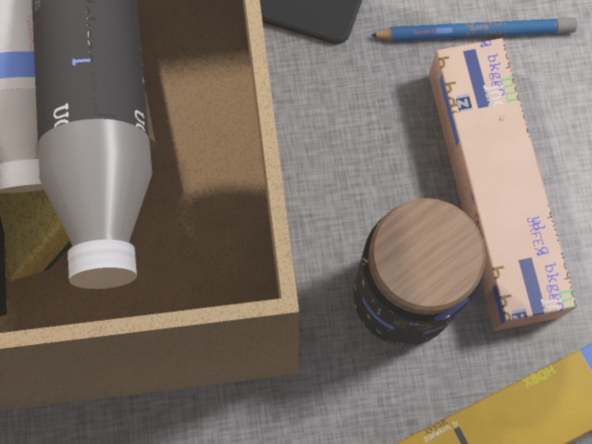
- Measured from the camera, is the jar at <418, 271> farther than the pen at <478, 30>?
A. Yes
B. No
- B
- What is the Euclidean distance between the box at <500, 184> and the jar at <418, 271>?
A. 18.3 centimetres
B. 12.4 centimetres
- B
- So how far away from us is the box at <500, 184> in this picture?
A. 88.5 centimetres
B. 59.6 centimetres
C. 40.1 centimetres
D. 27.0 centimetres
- B
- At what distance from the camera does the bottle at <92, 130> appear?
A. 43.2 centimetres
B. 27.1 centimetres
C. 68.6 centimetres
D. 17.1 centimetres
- A
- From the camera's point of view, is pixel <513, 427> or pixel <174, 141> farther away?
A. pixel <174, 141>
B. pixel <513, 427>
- A
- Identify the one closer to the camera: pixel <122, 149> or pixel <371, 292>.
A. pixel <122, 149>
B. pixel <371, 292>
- A
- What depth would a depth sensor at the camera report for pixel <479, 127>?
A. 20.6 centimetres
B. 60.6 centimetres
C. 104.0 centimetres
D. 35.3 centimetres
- B
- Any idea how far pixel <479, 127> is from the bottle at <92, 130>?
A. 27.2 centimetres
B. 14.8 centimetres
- A
